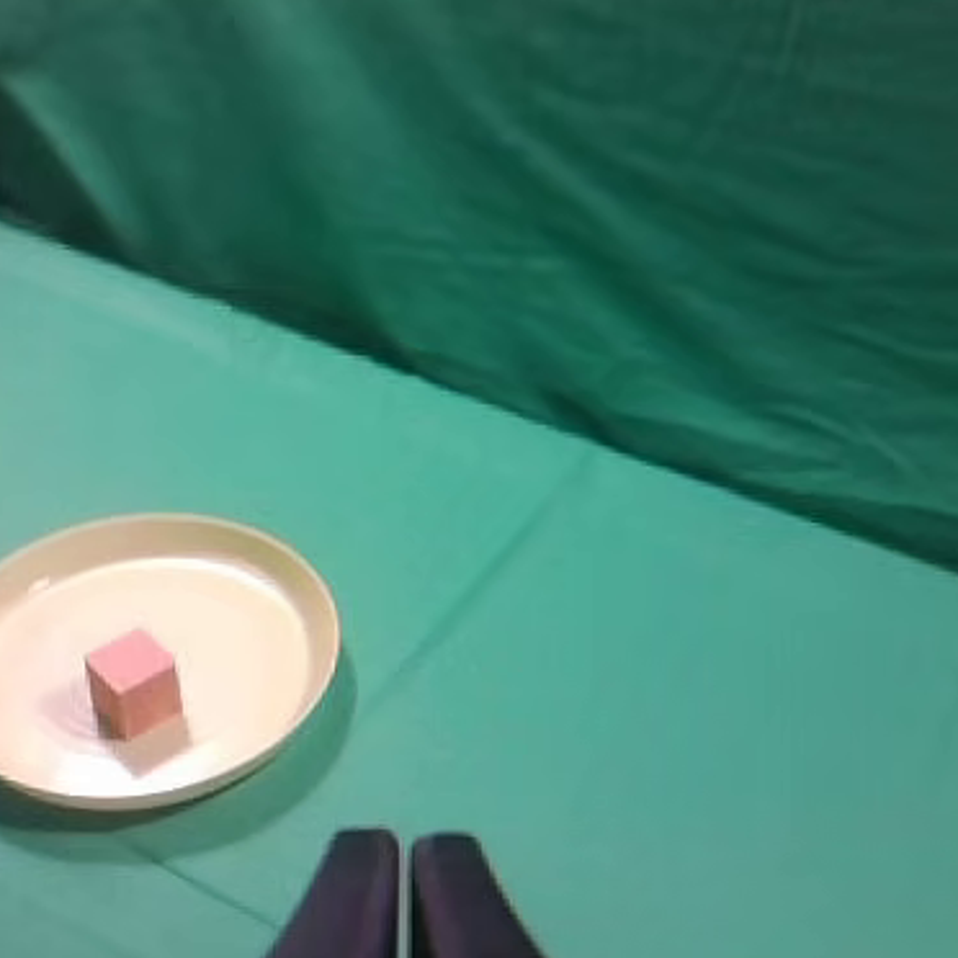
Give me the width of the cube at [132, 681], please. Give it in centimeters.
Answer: I'd say 4.2 centimeters.
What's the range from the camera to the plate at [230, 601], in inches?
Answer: That's 24.7 inches.
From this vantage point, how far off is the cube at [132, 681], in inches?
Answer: Its depth is about 21.6 inches.
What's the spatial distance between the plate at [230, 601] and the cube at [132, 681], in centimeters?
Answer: Roughly 9.1 centimeters.
